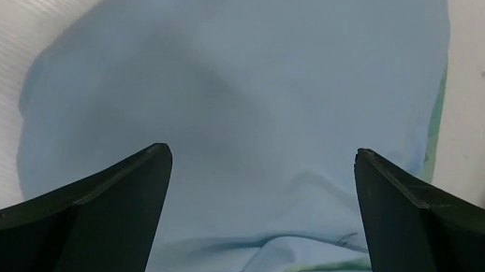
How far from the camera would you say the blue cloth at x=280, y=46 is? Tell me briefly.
Estimated at 34.7cm.
